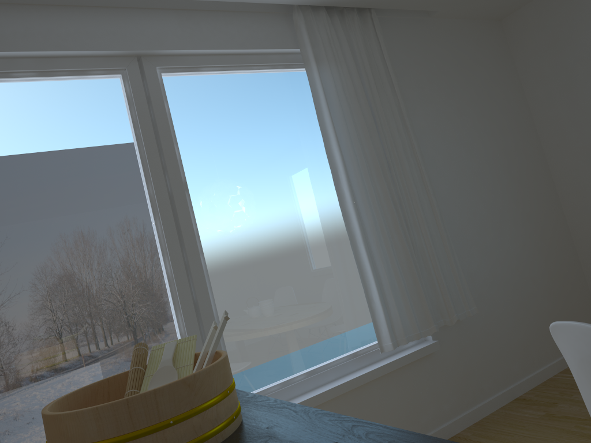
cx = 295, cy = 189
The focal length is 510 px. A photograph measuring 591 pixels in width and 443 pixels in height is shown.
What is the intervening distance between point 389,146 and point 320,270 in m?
0.91

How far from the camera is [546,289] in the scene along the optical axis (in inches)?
147

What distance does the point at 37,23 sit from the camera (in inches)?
94.6

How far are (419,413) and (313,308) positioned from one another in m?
0.88

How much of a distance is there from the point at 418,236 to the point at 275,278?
96 cm

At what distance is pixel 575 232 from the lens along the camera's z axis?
158 inches

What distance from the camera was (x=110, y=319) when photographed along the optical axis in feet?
7.67

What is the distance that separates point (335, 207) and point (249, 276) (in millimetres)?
714

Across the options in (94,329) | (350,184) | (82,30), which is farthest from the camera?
(350,184)

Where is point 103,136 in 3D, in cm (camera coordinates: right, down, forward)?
(-95, -26, 252)

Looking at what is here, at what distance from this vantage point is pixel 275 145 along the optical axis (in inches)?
118

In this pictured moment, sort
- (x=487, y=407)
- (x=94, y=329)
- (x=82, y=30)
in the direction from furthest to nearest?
(x=487, y=407) > (x=82, y=30) > (x=94, y=329)

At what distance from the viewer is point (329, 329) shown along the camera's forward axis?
2.88 meters

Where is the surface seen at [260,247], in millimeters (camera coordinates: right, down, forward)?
(-191, 320, 2791)

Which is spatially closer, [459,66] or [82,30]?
[82,30]

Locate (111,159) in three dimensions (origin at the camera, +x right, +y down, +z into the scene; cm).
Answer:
(-90, -15, 251)

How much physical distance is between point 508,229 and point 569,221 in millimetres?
716

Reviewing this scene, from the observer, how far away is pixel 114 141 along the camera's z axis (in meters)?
2.54

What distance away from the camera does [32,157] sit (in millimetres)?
2338

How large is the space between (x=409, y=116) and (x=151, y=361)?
257cm

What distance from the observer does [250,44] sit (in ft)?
9.74

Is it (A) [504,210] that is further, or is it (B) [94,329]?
(A) [504,210]

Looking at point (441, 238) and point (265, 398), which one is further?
point (441, 238)
